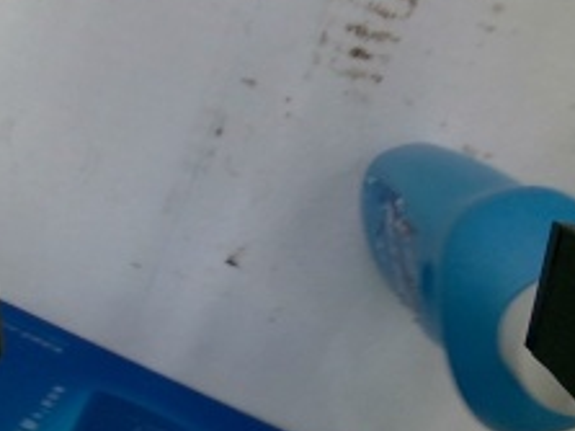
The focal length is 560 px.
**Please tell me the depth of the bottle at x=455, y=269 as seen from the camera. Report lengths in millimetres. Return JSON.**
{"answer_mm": 168}

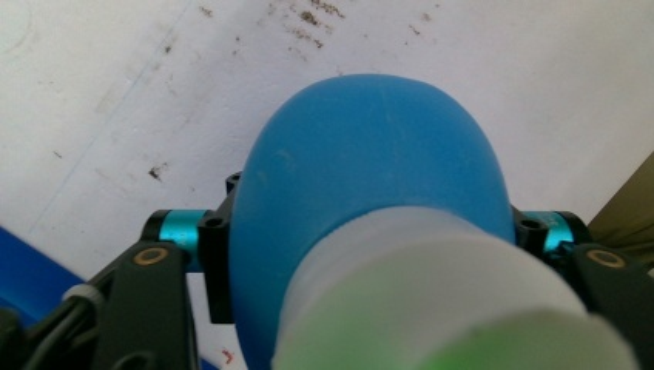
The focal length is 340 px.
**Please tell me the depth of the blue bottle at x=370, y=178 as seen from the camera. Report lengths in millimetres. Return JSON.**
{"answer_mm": 83}

